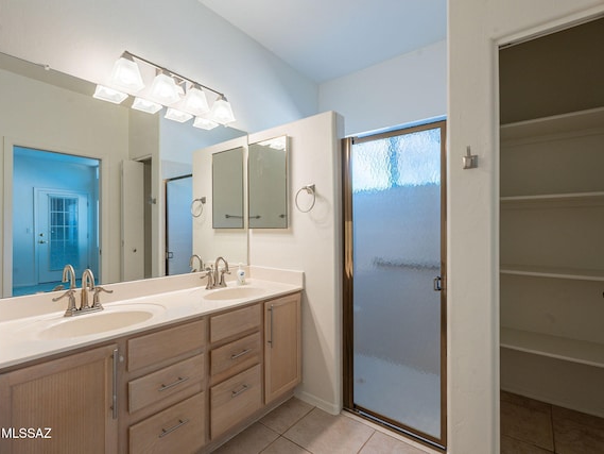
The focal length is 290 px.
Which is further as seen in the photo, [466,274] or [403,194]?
[403,194]

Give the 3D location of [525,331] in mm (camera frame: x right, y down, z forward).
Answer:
(1528, 710, 1971)

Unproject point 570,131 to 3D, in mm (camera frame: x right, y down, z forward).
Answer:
(1701, -605, 1834)

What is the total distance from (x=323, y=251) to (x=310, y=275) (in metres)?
0.22

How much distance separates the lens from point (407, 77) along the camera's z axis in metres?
2.77

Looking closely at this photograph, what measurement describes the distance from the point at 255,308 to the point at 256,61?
224cm

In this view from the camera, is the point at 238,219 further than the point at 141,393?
Yes

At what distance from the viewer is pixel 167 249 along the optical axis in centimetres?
202

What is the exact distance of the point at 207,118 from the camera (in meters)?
2.21

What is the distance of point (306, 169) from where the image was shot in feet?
7.12

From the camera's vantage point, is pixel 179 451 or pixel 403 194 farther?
pixel 403 194

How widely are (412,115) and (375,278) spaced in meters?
1.68

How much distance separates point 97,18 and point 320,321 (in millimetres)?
2374

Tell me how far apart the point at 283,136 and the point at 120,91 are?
3.63 feet

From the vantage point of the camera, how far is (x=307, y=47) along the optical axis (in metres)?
2.73

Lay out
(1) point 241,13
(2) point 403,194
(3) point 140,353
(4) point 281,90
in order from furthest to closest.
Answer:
(4) point 281,90 > (1) point 241,13 > (2) point 403,194 > (3) point 140,353

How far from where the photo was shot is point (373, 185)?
79.6 inches

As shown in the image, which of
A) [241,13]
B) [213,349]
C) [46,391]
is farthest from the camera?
[241,13]

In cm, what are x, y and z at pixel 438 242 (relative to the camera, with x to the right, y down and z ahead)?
(83, 10, 175)

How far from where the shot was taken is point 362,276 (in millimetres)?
2078

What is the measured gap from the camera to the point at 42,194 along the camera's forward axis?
1.46m

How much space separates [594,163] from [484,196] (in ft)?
3.53

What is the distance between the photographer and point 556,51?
1859 mm
